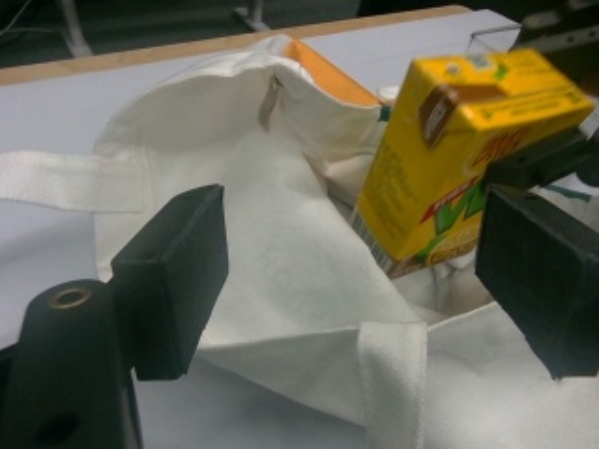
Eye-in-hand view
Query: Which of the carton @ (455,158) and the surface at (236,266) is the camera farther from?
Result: the surface at (236,266)
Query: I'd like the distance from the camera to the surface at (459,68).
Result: about 15.5 cm
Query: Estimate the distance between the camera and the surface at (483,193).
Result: about 17.7 cm
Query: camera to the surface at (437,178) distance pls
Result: about 16.0 cm
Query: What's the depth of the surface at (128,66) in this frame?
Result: about 41.9 cm
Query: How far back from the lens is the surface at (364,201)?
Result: about 20.8 cm
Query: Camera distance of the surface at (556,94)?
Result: about 15.4 cm
